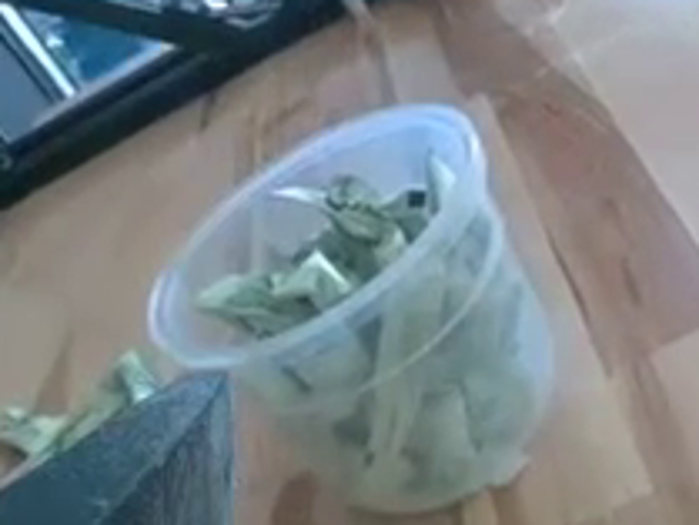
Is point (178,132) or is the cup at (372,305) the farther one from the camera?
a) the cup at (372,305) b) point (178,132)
b
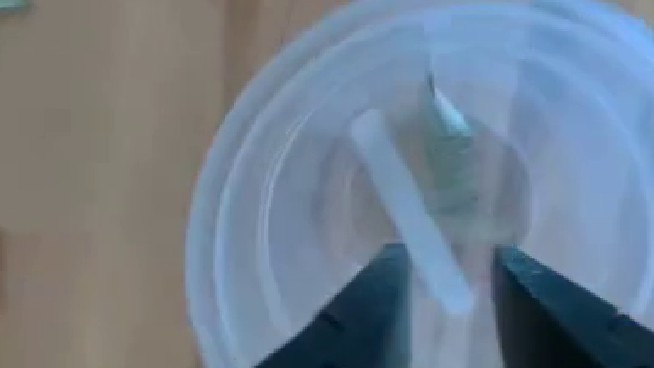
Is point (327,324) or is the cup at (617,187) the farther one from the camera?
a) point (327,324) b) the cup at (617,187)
b
